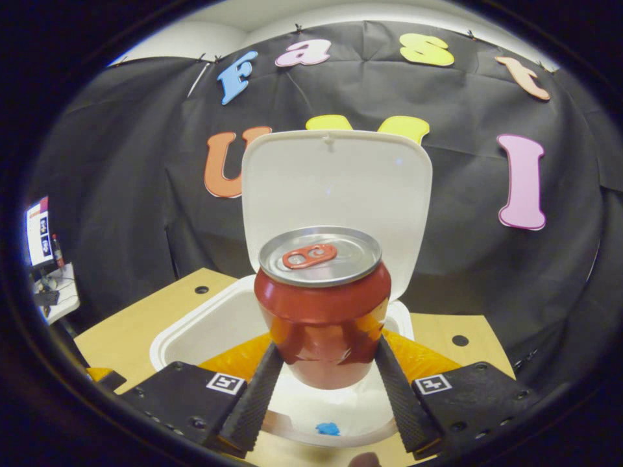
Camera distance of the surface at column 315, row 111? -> roughly 54.3 cm
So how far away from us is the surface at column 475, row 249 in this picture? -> roughly 41.2 cm
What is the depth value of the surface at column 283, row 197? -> roughly 20.7 cm
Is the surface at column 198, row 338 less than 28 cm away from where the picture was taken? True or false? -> true
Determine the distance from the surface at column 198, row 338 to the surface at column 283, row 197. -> roughly 19.0 cm
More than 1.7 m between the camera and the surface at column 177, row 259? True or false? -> false
